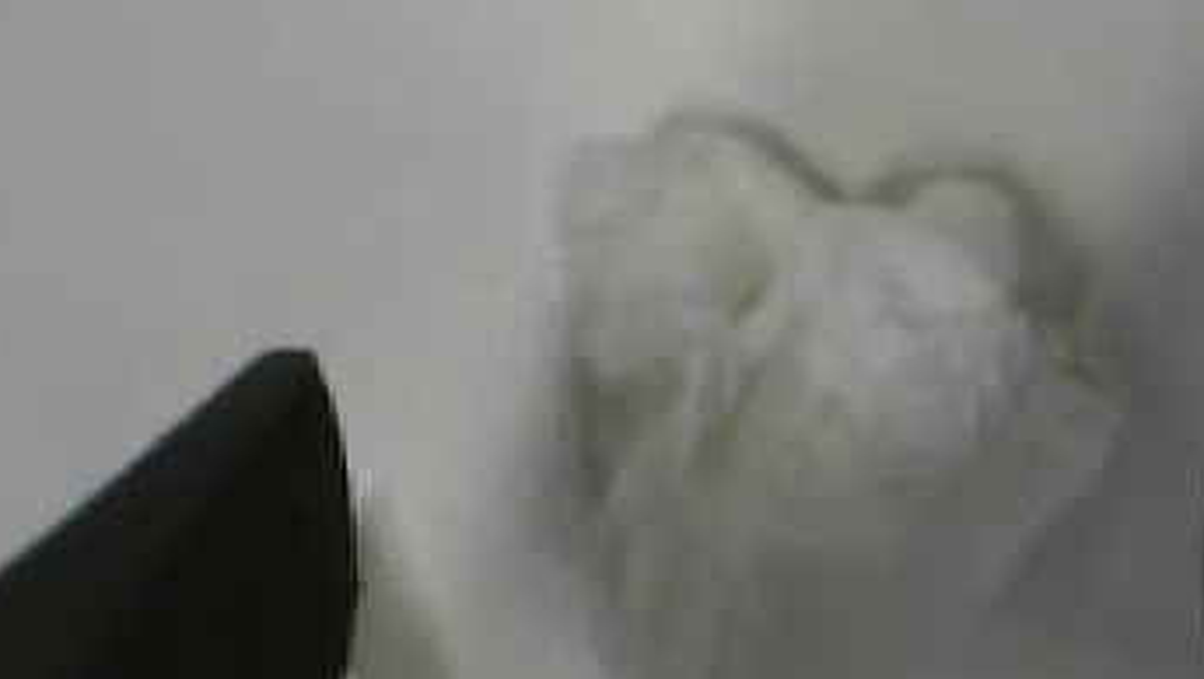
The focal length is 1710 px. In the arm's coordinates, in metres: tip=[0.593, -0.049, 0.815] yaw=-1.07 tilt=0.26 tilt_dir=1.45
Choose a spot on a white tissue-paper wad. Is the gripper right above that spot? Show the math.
White tissue-paper wad: at (831, 418)
Spot straight below the gripper: (845, 339)
Offset right in the picture ≈ -0.001 m
Offset up in the picture ≈ -0.008 m
Picture right, in the arm's axes = (cos(yaw), sin(yaw)) = (cos(-1.07), sin(-1.07)) = (0.480, -0.877)
Picture up, in the arm's axes = (-sin(yaw), cos(yaw)) = (0.877, 0.480)
Move = offset right × picture right + offset up × picture up = -0.001 × (0.480, -0.877) + (-0.008) × (0.877, 0.480) = (-0.007, -0.003) m
New position = tip + move = (0.593, -0.049) + (-0.007, -0.003) = (0.586, -0.052) m
Distance to move = √((-0.007)² + (-0.003)²) = 0.008 m
Lined up (within 0.02 m)? 0.008 < 0.02, so yes
